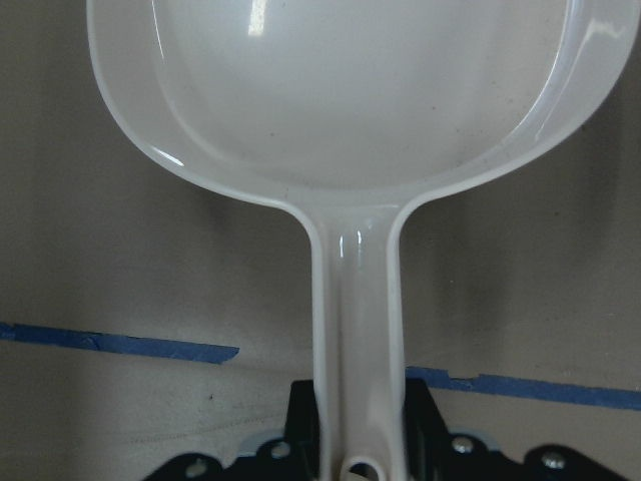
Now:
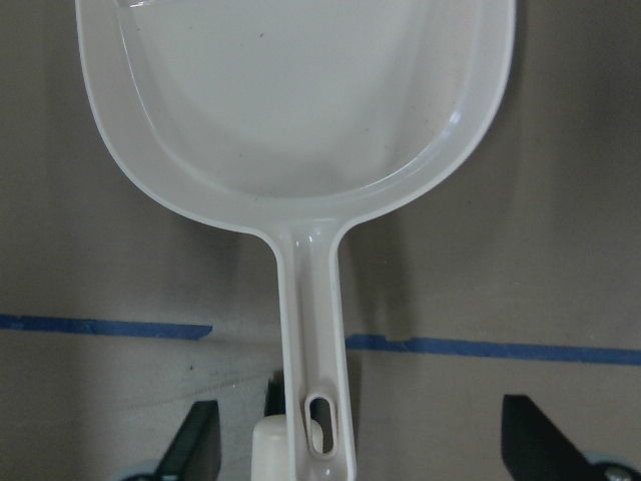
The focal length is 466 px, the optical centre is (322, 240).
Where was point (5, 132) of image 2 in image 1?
out of view
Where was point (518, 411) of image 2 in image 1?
on the gripper
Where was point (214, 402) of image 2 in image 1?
on the gripper
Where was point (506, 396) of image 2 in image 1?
on the gripper
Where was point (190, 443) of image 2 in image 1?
on the gripper
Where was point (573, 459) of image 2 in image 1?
on the gripper
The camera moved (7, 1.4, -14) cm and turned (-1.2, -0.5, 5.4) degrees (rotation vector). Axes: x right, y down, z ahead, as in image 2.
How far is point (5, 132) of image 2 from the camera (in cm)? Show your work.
Match in image 1: out of view, so can't triangulate
Estimated depth ≈ 30.0 cm
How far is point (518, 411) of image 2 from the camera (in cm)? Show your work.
Match in image 1: it moves with the camera, so can't triangulate
Estimated depth ≈ 13.5 cm
